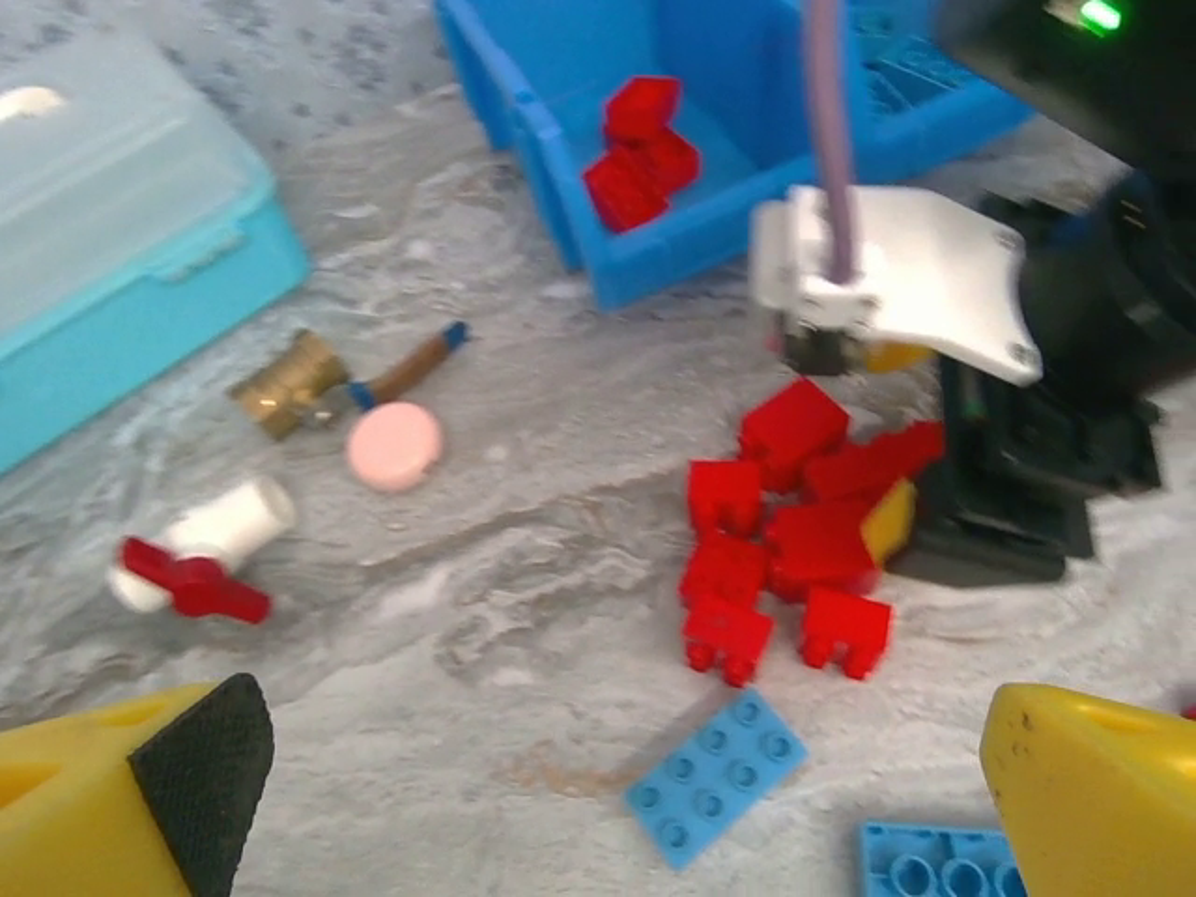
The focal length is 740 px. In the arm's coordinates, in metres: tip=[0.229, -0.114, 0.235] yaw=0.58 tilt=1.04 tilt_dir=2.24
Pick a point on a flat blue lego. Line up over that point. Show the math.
Flat blue lego: pixel (714, 774)
Going straight down, the gripper lands at: (707, 863)
Offset right in the image ~ 0.005 m
Offset up in the image ~ 0.028 m
Image right, in the arm's axes = (cos(yaw), sin(yaw)) = (cos(0.58), sin(0.58)) = (0.836, 0.548)
Image up, in the arm's axes = (-sin(yaw), cos(yaw)) = (-0.548, 0.836)
Move = offset right * image right + offset up * image up = 0.005 * (0.836, 0.548) + 0.028 * (-0.548, 0.836) = (-0.011, 0.026) m
Target = tip + move = (0.229, -0.114) + (-0.011, 0.026) = (0.218, -0.088) m
Length of the move = sqrt((-0.011)**2 + 0.026**2) = 0.028 m
Already lined up (within 0.02 m)? 0.028 >= 0.02, so no
